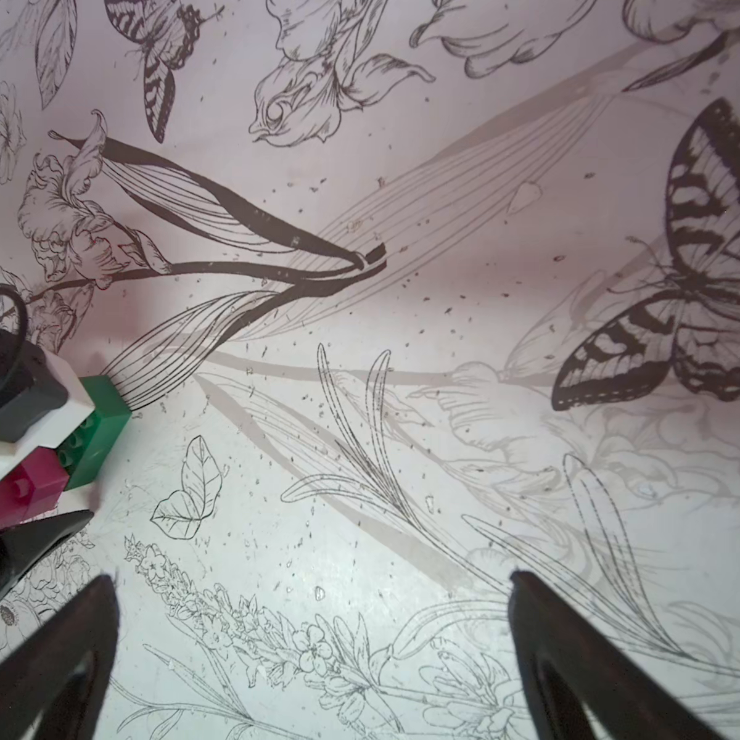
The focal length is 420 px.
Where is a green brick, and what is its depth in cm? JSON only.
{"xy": [85, 448], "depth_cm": 24.2}
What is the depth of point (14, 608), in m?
0.336
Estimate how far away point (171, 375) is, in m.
0.231
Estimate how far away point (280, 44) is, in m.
0.186
